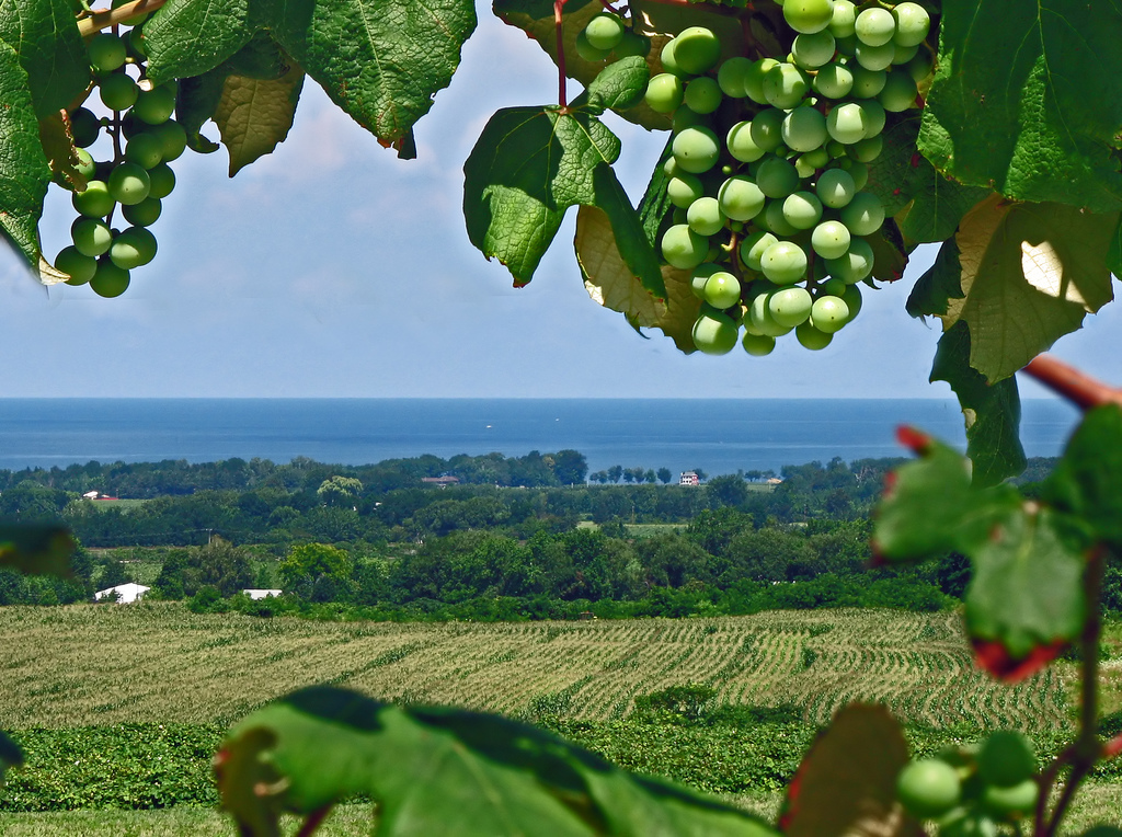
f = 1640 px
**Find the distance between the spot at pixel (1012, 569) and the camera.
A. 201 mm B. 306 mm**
B

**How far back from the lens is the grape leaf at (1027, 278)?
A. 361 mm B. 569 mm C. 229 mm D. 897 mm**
B

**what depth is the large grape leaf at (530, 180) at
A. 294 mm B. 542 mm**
B

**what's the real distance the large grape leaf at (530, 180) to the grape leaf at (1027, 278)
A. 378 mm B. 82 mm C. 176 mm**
C

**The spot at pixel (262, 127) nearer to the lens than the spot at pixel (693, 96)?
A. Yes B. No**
B

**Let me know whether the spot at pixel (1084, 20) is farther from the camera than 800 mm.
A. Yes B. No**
B

